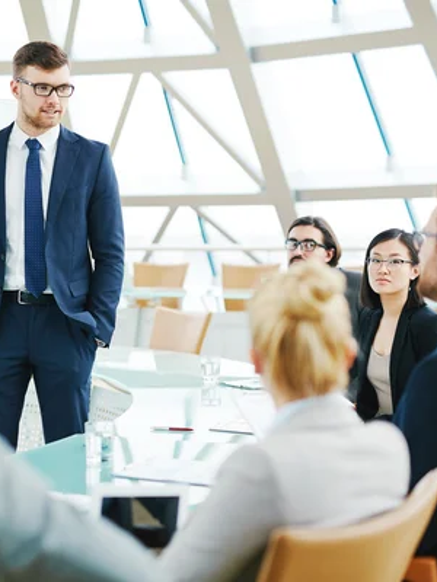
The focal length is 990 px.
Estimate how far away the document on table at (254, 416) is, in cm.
294.5
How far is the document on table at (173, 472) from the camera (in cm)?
254.4
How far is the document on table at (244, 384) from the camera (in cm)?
388.8
